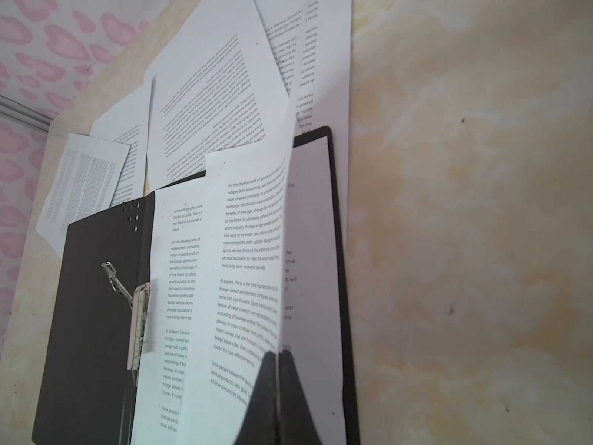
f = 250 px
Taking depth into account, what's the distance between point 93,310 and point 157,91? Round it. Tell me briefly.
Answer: Around 30 cm, point to point.
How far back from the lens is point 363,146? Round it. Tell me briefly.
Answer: Somewhere near 19 cm.
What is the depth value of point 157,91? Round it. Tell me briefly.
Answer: Around 34 cm.
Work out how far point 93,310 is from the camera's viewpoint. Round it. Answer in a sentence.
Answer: The depth is 31 cm.
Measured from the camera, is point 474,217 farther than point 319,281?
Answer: no
